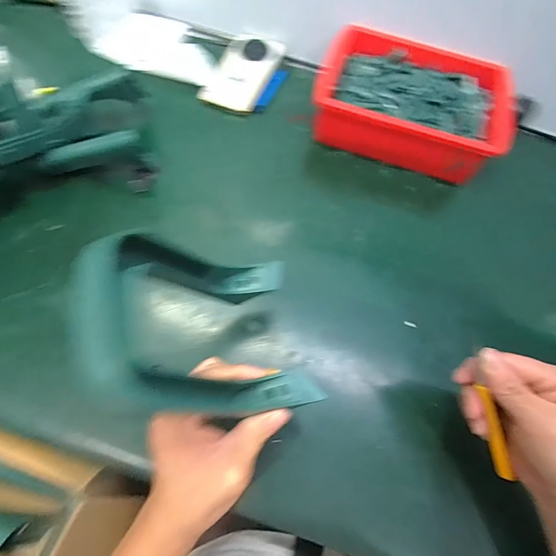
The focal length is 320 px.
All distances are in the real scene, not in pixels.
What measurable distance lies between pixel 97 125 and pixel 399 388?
488 millimetres

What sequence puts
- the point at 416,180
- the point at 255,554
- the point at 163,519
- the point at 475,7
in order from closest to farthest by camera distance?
the point at 163,519, the point at 255,554, the point at 416,180, the point at 475,7

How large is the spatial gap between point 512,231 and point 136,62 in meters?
0.605

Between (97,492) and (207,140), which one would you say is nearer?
(97,492)

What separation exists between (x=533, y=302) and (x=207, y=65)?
57.7cm

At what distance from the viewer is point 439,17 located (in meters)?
1.278

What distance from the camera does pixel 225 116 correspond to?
49.3 cm

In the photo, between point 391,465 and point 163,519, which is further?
point 391,465

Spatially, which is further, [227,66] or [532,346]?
[227,66]

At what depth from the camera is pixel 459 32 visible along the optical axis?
4.075 ft

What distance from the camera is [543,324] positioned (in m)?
0.401

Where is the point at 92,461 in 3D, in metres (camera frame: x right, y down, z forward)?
(-0.179, 0.177, 0.310)

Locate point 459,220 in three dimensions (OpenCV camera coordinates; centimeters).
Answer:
(26.0, -8.2, 45.9)

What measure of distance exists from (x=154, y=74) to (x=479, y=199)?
1.658 ft

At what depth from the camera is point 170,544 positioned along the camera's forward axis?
0.212 metres

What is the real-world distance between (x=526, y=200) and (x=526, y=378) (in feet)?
1.043

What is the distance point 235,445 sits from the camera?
0.736 feet

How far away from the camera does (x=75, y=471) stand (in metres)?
0.298

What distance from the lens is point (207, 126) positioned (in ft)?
1.616

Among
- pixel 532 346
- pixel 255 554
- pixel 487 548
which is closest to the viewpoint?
pixel 487 548

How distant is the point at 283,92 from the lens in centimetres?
50.1

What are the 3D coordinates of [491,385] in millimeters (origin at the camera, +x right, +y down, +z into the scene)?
(161, 81, 242)

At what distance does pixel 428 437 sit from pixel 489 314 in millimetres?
201
